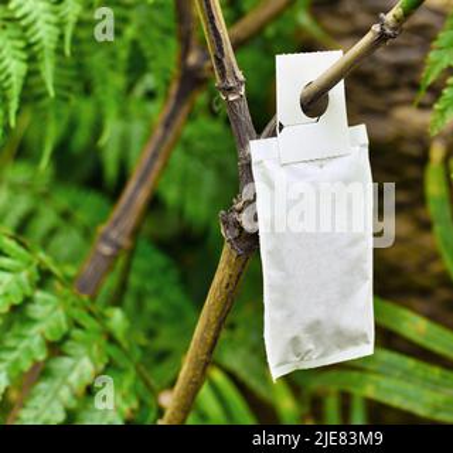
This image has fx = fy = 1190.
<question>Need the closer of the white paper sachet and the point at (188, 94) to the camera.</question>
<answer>The white paper sachet.</answer>
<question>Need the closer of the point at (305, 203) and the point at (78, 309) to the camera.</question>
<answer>The point at (305, 203).</answer>
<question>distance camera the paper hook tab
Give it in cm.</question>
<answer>Approx. 34.8 cm.</answer>
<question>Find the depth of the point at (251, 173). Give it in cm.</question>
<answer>Approx. 35.5 cm.</answer>
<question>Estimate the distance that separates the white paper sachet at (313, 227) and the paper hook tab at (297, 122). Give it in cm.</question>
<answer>Approx. 3.2 cm.</answer>
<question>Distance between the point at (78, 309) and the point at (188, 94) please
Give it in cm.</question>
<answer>Approx. 10.6 cm.</answer>
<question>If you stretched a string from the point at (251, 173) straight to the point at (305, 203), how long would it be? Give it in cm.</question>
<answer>Approx. 1.9 cm.</answer>
